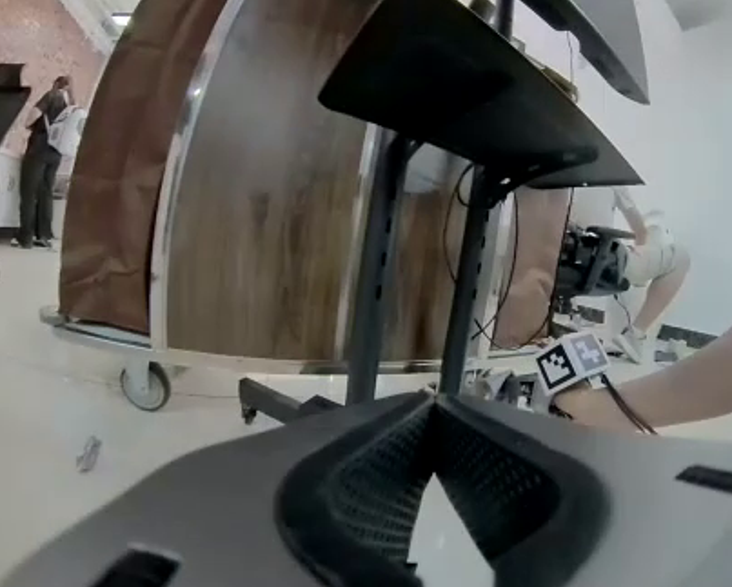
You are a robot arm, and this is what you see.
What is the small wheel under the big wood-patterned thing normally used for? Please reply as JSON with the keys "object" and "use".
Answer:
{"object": "caster wheel", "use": "letting something heavy be rolled across the floor"}
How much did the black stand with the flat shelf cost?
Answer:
I can't tell from the photo.
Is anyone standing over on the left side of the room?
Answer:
Yes, one person.
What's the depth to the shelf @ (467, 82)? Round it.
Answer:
From the viewpoint of this photo, the shelf @ (467, 82) is 0.21 metres away.
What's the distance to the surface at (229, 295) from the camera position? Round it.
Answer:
Relative to the camera, the surface at (229, 295) sits at a depth of 0.55 metres.
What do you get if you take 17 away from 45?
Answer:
28
